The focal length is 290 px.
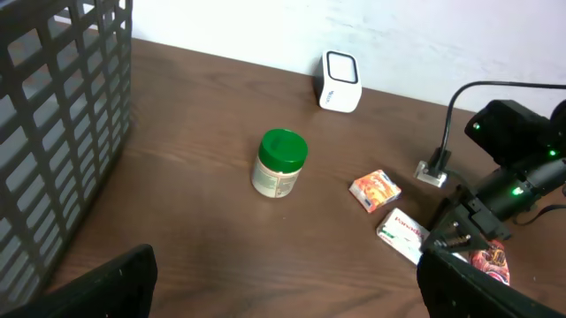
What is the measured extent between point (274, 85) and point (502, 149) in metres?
0.433

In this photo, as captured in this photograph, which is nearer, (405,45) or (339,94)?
(339,94)

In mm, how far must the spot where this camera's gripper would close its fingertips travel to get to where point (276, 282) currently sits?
275

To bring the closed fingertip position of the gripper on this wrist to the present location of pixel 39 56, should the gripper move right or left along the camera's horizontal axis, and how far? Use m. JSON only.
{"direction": "left", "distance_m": 0.149}

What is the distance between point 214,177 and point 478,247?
368mm

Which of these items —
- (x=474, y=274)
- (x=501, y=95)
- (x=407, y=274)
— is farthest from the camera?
(x=501, y=95)

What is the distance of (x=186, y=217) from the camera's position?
369 mm

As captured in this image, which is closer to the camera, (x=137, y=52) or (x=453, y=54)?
(x=137, y=52)

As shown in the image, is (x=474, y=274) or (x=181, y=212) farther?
(x=181, y=212)

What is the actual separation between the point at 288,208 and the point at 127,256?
0.346 metres

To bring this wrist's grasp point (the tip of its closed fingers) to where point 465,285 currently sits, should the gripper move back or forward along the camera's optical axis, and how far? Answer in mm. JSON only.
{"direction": "back", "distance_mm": 27}

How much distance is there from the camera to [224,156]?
17.91 inches

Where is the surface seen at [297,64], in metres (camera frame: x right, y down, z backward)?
(0.028, -0.227, -0.688)

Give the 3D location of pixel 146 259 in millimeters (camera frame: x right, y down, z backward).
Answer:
(-45, 32, -92)

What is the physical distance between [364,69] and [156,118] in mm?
496

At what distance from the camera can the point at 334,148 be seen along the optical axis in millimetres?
544

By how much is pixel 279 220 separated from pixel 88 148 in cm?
24.2

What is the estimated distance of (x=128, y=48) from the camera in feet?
1.020

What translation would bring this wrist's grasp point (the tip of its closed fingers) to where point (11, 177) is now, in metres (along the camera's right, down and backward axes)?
(-0.172, -0.023, -0.085)

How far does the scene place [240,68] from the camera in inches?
25.44

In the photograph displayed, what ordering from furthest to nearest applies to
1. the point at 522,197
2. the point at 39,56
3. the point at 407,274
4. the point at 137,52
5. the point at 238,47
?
1. the point at 238,47
2. the point at 137,52
3. the point at 407,274
4. the point at 522,197
5. the point at 39,56

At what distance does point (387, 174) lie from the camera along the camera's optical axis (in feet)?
1.760

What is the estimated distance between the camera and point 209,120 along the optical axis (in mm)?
503

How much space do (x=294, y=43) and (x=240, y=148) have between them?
1.035 feet

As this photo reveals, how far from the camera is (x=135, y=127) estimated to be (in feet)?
1.462

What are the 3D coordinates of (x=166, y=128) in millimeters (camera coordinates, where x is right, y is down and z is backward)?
(-192, -50, -462)

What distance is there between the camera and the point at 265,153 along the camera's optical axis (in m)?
0.371
